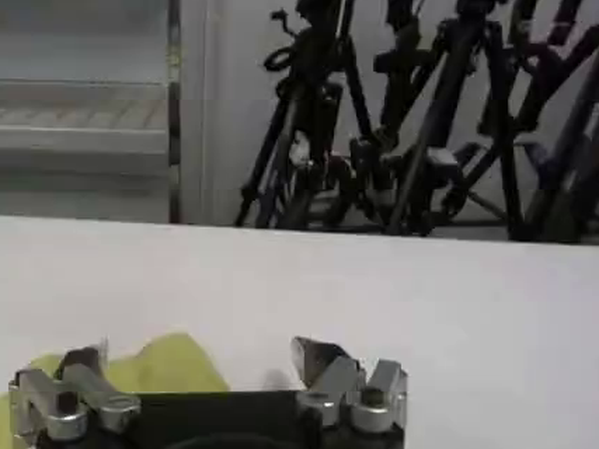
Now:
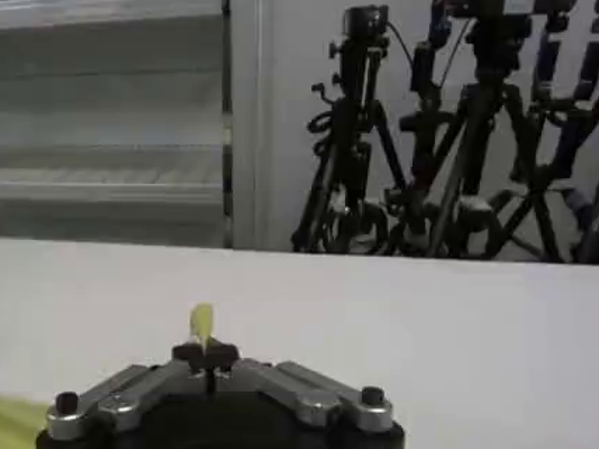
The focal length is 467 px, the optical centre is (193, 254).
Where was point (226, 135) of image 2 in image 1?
[173, 71]
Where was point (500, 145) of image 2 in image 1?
[472, 92]
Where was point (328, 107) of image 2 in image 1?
[291, 40]
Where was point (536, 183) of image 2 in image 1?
[507, 135]
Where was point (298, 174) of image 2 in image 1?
[254, 120]
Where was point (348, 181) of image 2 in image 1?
[312, 130]
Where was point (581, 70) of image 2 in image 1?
[557, 11]
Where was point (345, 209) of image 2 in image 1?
[309, 163]
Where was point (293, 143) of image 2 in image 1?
[245, 83]
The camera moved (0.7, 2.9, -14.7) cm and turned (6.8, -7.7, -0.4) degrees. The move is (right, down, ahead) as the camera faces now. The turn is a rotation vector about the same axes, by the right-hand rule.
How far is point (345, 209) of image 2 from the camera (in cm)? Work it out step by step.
Match in image 1: (309, 163)
Lens distortion: small
Corrected for the turn = (309, 163) rotated by (-6.8, 7.7, 0.4) degrees = (376, 218)
Shift in x = 376 - 345 = 31 px
Pixels from centre = 376 - 193 = 183 px
Depth = (focal length * move right - pixels from centre * move ahead) / shift = (467 * 0.7 - 183 * (-14.7)) / 31 = (326.9 - (-2690.1)) / 31 = 3017 / 31 = 97.3 cm
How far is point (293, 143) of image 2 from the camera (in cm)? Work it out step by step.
Match in image 1: (245, 83)
Lens distortion: small
Corrected for the turn = (245, 83) rotated by (-6.8, 7.7, 0.4) degrees = (308, 141)
Shift in x = 308 - 293 = 15 px
Pixels from centre = 308 - 193 = 115 px
Depth = (focal length * move right - pixels from centre * move ahead) / shift = (467 * 0.7 - 115 * (-14.7)) / 15 = (326.9 - (-1690.5)) / 15 = 2017.4 / 15 = 134.5 cm
